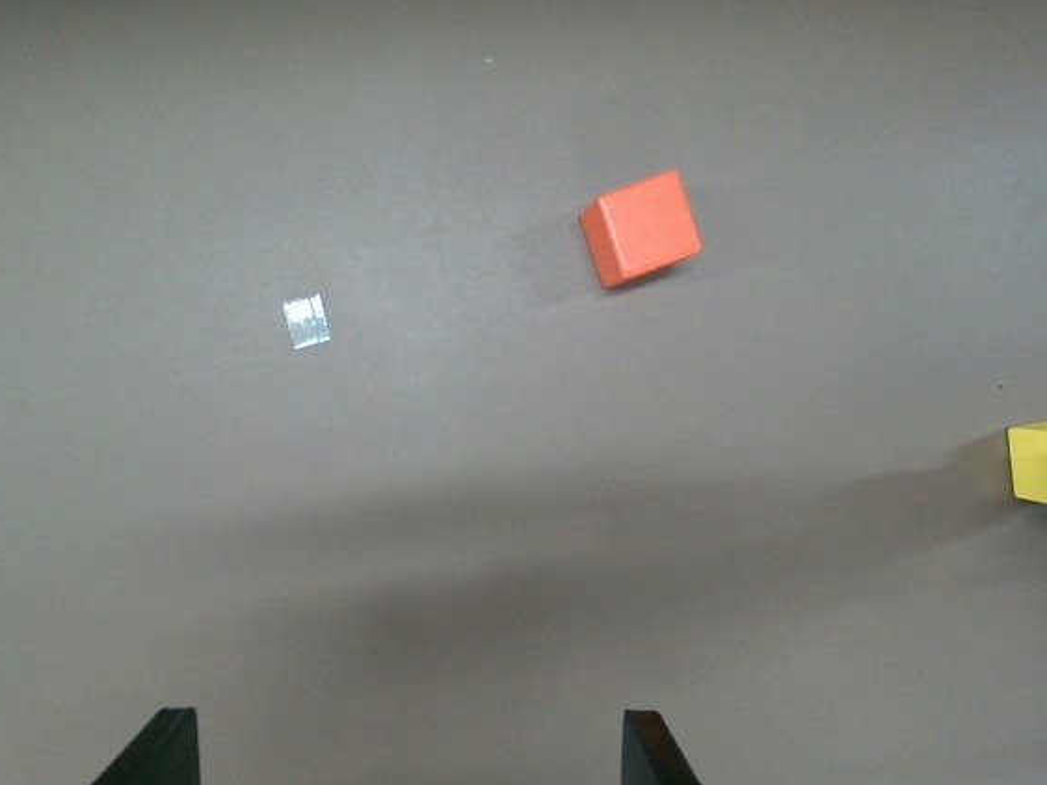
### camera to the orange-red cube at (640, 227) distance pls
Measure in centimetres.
It's roughly 41.1 cm from the lens.

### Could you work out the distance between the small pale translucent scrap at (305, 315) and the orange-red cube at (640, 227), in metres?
Approximately 0.209 m.

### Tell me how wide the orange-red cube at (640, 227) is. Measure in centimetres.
Just about 6.1 cm.

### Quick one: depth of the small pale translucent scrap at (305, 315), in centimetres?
45.3 cm or so.

